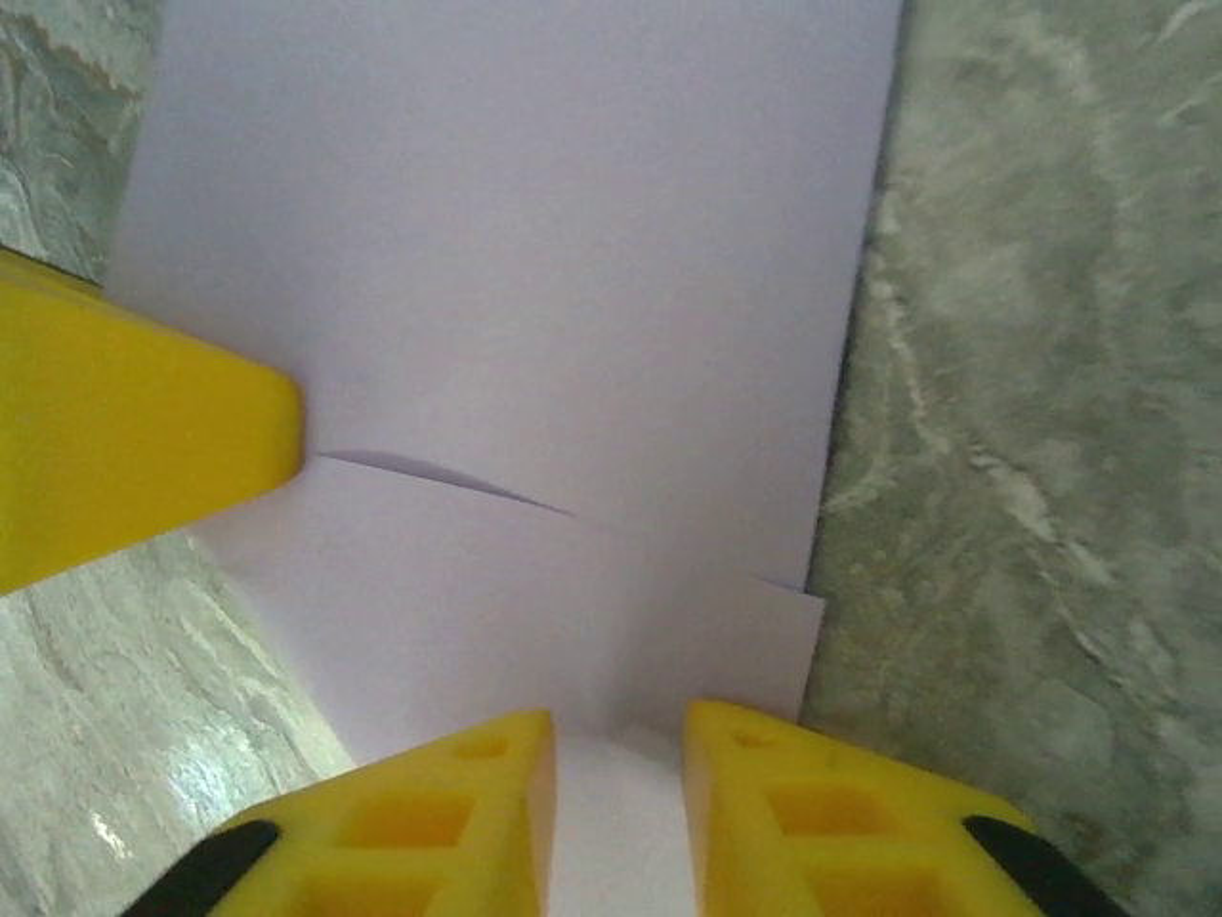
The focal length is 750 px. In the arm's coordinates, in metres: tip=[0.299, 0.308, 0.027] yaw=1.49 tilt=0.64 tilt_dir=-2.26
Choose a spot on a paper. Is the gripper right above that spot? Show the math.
Paper: pixel (541, 239)
Where the gripper would land: (649, 719)
Error right in the picture ≈ -0.014 m
Error up in the picture ≈ 0.063 m
Picture right, in the arm's axes = (cos(yaw), sin(yaw)) = (cos(1.49), sin(1.49)) = (0.081, 0.997)
Picture up, in the arm's axes = (-sin(yaw), cos(yaw)) = (-0.997, 0.081)
Move = error right × picture right + error up × picture up = -0.014 × (0.081, 0.997) + 0.063 × (-0.997, 0.081) = (-0.064, -0.009) m
Goal = tip + move = (0.299, 0.308) + (-0.064, -0.009) = (0.235, 0.299) m
Length of the move = √((-0.064)² + (-0.009)²) = 0.065 m
Lined up (within 0.02 m)? 0.065 ≥ 0.02, so no
